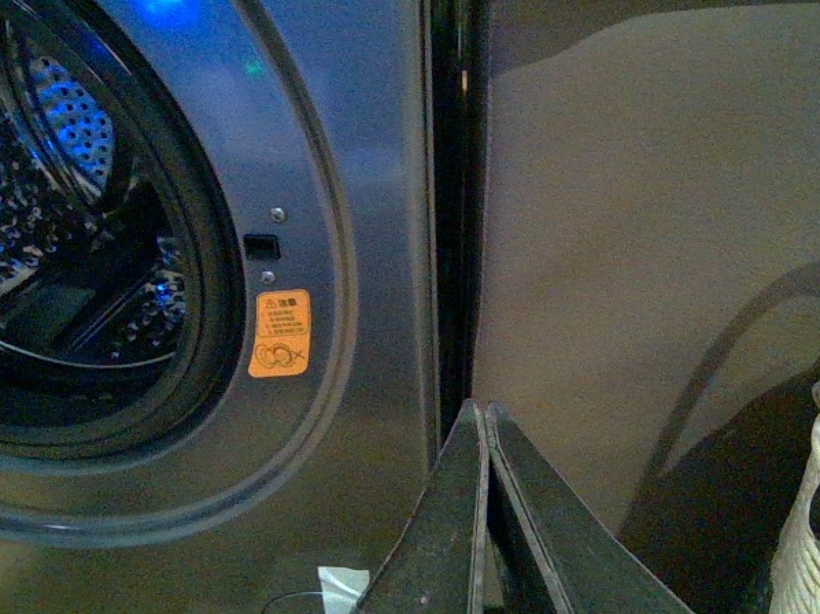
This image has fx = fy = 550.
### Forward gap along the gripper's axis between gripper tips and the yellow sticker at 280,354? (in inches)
~7.4in

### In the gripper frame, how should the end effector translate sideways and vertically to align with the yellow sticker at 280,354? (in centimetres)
9.3cm to the left, then 12.5cm down

